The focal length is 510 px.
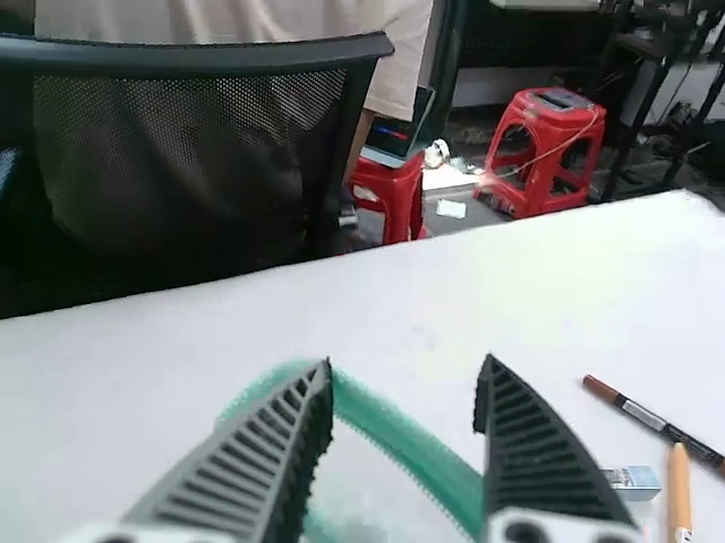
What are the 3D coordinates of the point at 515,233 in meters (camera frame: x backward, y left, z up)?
(-0.505, -0.153, 0.042)

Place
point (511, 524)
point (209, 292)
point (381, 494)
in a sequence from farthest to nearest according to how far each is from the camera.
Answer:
point (209, 292) → point (381, 494) → point (511, 524)

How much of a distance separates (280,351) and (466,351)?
0.143 metres

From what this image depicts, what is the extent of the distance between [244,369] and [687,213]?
47.3cm

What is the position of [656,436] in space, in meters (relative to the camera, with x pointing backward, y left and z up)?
(-0.344, -0.198, -0.108)

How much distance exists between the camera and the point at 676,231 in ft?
1.680

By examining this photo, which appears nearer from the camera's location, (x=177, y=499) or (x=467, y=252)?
(x=177, y=499)

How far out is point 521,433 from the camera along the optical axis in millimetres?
98

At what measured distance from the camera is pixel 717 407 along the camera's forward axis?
36.3 cm

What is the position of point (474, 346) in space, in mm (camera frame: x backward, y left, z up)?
(-398, -88, -55)

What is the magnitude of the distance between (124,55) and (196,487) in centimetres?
40.7

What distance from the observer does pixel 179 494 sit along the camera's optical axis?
81mm

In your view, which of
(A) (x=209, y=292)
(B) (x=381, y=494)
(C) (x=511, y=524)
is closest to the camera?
(C) (x=511, y=524)

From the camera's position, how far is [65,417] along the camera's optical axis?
0.349 m

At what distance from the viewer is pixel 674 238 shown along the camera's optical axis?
1.655ft

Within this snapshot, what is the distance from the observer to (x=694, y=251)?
19.25 inches

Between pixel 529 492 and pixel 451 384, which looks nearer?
pixel 529 492

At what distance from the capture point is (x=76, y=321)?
0.413m

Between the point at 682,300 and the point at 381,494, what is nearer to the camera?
the point at 381,494

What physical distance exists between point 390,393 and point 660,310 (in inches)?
9.70

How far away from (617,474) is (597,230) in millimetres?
275

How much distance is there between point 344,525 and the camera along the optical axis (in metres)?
0.300
